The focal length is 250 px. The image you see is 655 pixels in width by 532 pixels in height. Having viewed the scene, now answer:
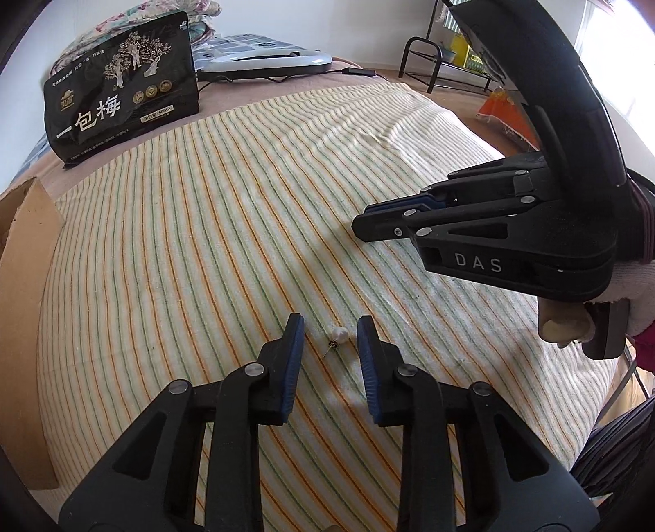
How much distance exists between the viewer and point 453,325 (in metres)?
0.134

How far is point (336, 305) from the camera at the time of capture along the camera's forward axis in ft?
0.445

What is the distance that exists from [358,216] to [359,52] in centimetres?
196.0

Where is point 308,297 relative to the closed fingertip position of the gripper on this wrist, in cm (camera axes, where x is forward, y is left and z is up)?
(0.5, 1.0, 1.3)

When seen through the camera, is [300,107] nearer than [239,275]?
No

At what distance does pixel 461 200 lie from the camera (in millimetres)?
137

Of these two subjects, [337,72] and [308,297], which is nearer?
[308,297]

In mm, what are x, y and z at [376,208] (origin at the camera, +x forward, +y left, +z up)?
(161, -31, 32)

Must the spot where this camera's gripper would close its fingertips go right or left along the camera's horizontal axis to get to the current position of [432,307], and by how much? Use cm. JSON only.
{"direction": "right", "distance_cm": 6.3}

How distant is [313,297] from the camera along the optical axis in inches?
5.35

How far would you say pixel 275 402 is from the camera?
66 mm

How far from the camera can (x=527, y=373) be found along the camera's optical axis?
11.6cm

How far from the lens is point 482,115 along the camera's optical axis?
1165 mm

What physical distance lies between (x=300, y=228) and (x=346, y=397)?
0.105 meters

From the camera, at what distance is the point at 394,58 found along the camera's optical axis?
1.533m

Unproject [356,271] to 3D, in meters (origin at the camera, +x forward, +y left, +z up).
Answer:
(0.149, -0.017, -0.008)

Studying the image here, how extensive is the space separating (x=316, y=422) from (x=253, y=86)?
417 mm

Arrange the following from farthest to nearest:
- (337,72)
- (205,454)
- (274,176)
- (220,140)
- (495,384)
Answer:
(337,72) > (220,140) > (274,176) > (495,384) > (205,454)

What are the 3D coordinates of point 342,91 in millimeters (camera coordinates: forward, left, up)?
(308, -20, 241)

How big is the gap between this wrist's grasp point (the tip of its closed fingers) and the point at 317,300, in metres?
0.014

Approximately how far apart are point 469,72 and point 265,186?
7.254ft

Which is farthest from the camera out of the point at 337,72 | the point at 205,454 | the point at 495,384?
the point at 337,72

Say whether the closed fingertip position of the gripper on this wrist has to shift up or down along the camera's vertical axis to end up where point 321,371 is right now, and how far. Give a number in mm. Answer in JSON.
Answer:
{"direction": "down", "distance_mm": 21}

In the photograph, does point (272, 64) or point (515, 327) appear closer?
point (515, 327)

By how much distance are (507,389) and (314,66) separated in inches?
18.90

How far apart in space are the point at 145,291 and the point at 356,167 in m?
0.183

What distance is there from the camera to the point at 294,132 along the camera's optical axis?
22.0 cm
